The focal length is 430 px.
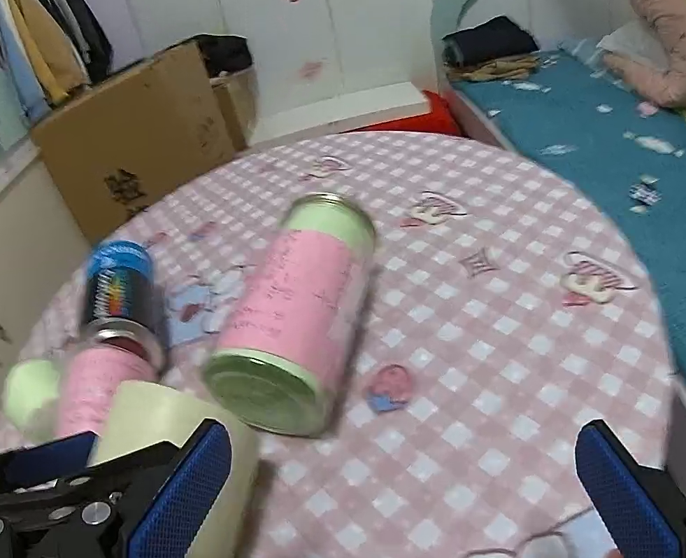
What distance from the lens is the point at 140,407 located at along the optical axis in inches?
6.42

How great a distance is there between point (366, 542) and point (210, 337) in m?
0.183

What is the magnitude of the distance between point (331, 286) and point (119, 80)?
37.46 inches

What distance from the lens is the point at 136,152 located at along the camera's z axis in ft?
3.199

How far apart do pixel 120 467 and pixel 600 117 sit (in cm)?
128.8

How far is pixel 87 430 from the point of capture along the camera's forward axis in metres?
0.194

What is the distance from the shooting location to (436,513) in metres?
0.170

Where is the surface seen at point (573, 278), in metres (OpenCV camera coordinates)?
(0.147, -0.002, 0.250)

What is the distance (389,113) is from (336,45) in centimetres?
39.7

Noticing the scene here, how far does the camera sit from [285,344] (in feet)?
0.628

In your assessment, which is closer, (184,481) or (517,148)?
(184,481)

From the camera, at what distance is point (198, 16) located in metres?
1.344

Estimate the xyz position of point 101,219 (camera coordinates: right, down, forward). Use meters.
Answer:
(-0.698, -0.176, 1.093)

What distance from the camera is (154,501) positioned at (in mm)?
74

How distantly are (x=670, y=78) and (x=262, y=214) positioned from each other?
1.271 meters

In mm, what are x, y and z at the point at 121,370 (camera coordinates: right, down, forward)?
(-133, 51, 229)

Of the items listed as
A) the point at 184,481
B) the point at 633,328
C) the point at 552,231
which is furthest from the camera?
the point at 552,231

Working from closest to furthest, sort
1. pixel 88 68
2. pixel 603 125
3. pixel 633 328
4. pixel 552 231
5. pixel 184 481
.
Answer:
pixel 184 481
pixel 633 328
pixel 552 231
pixel 603 125
pixel 88 68

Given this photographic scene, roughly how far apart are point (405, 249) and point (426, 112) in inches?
46.96

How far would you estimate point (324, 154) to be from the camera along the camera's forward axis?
0.474 meters

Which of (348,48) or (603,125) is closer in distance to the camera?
(603,125)

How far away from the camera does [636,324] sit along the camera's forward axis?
0.687ft

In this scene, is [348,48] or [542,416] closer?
[542,416]
